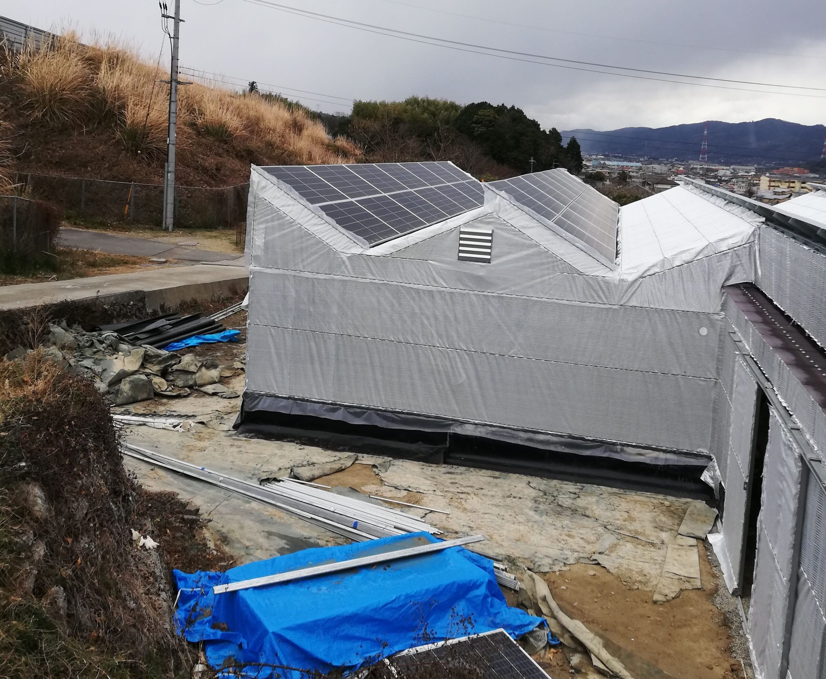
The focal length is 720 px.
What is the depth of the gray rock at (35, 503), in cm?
532.4
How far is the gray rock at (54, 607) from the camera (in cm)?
466.0
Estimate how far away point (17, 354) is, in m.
11.227
